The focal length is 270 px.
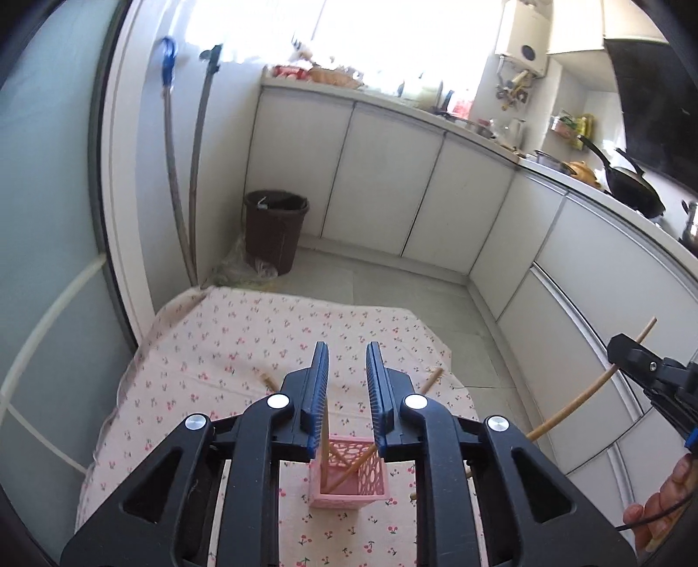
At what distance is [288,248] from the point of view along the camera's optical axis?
1.03m

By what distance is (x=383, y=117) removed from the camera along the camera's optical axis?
951 millimetres

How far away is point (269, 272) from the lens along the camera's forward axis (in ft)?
3.22

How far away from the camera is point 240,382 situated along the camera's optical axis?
15.21 inches

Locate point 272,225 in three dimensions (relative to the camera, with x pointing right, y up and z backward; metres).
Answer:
(-0.277, 0.214, -0.926)

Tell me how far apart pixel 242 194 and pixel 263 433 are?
48.26 inches

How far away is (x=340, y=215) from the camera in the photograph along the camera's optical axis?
3.961ft

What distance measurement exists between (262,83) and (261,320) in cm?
98.2

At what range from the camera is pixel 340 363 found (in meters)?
0.47

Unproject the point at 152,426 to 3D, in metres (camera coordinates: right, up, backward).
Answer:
(-0.282, -0.204, -0.268)

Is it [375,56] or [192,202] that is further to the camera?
[375,56]

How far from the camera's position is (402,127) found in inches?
38.14

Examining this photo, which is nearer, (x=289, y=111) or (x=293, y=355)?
(x=293, y=355)

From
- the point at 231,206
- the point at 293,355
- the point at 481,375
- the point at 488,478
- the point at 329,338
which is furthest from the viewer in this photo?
the point at 231,206

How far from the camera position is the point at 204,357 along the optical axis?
401 millimetres

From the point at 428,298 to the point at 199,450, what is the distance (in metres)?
1.27

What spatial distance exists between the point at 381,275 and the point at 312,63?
1.33m

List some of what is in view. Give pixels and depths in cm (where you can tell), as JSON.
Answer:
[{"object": "wooden chopstick", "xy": [324, 458], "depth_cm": 24.0}, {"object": "cherry-print cloth", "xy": [244, 340], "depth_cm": 45.4}, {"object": "brown waste bin", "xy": [275, 231], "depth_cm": 94.4}, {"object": "pink lattice basket", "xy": [352, 481]}]
